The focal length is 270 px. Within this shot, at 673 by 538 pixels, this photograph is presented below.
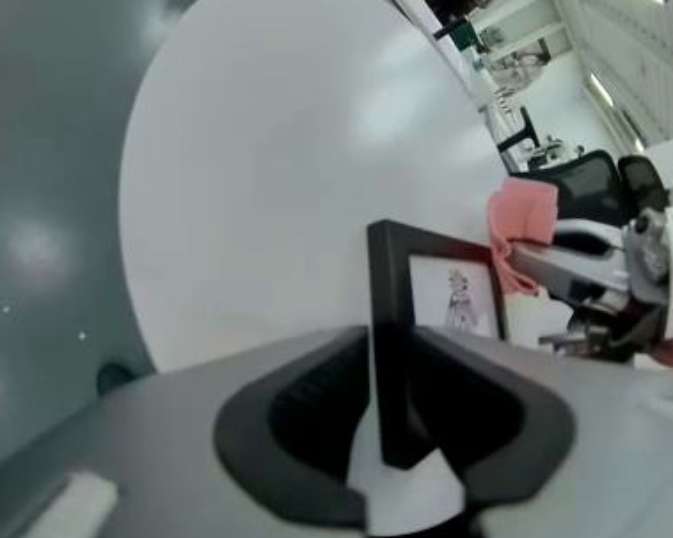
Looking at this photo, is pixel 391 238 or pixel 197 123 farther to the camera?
pixel 391 238

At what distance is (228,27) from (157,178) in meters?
0.086

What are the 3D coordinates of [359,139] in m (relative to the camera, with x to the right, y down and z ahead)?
(0.012, -0.076, 0.146)

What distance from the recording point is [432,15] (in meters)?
0.951

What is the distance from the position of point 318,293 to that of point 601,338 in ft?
0.833

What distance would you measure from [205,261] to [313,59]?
129mm

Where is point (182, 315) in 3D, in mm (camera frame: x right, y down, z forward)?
(-48, 16, 83)

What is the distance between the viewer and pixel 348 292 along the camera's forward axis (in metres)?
0.126

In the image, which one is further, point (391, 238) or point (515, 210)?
point (515, 210)

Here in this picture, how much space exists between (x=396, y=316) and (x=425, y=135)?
0.167 metres

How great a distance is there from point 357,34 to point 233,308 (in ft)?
0.700

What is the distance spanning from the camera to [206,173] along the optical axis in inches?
3.57

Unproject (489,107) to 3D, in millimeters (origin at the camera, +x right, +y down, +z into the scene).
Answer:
(1026, -1062, 1389)

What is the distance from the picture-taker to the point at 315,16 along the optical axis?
131mm

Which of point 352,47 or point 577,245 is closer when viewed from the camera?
point 352,47

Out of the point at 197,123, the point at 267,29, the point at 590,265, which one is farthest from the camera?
the point at 590,265

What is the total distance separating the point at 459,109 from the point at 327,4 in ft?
0.738

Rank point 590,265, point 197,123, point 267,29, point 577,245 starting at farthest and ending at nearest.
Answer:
point 577,245
point 590,265
point 267,29
point 197,123

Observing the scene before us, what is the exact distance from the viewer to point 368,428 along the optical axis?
116 mm

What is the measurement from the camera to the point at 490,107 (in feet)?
4.534

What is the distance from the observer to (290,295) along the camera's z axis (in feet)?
0.353

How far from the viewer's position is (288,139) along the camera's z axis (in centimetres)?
11.4

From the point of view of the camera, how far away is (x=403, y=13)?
766mm
